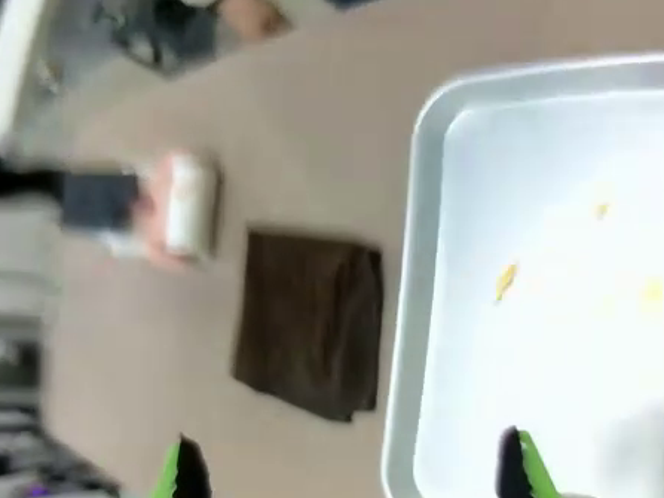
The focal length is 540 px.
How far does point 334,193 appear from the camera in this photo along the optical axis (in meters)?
0.503

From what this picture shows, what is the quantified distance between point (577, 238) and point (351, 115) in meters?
0.244

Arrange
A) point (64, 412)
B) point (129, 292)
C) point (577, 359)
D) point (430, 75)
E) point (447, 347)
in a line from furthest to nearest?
1. point (64, 412)
2. point (129, 292)
3. point (430, 75)
4. point (447, 347)
5. point (577, 359)

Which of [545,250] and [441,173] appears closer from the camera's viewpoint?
[545,250]

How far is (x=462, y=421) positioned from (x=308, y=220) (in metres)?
0.238

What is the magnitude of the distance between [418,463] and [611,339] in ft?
0.590

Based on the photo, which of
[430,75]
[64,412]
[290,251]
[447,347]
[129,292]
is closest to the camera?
[447,347]

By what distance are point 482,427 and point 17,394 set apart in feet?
7.575

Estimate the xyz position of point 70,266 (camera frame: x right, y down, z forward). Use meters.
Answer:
(-0.452, 0.025, 0.860)

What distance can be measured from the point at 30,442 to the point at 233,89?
2.153 metres

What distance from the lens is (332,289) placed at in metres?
0.473

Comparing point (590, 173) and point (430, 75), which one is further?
point (430, 75)

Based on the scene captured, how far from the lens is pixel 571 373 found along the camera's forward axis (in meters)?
0.342

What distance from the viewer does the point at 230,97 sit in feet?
2.053

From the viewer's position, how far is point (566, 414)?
33.9 centimetres

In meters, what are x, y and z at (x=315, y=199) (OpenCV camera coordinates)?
(-0.016, -0.047, 0.516)

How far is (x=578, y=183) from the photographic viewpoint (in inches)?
14.10

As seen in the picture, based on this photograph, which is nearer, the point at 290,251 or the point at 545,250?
the point at 545,250

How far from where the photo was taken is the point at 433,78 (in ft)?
1.476

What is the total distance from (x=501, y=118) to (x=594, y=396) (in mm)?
220

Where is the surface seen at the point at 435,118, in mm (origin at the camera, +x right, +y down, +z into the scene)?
(84, -106, 424)

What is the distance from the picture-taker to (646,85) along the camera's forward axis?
32.9 centimetres

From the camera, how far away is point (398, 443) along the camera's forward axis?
39.8 cm
